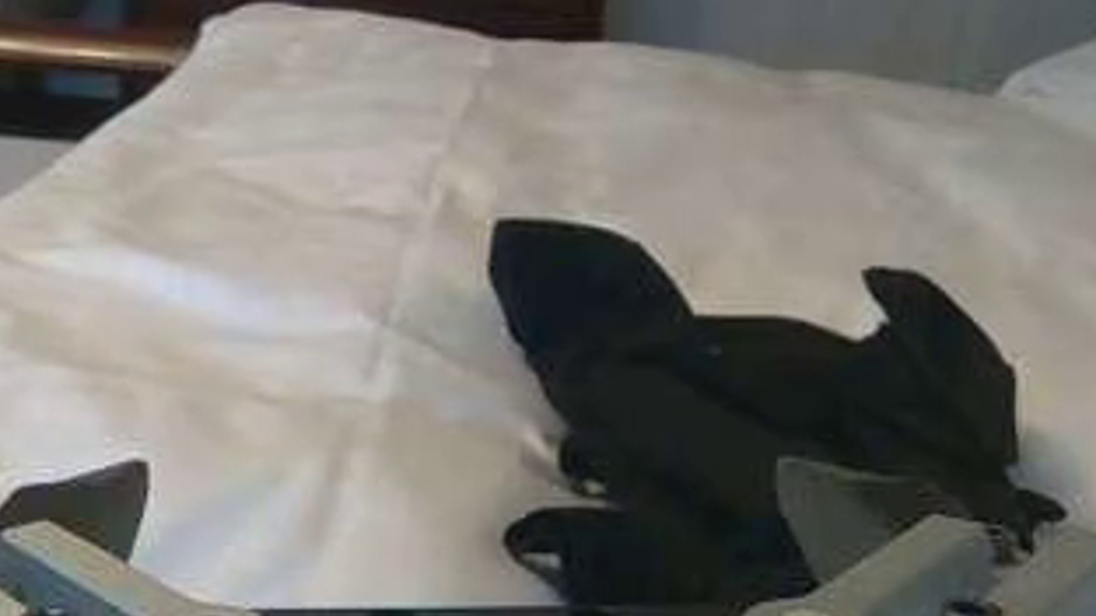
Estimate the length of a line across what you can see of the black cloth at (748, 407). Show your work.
Physical span ≈ 19.6 cm
Edges: (558, 412), (1013, 402)
Span in the image = √((1013 − 558)² + (412 − 402)²) = 455 px
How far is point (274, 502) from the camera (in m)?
0.49
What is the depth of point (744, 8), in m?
3.68
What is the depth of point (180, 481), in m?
0.50
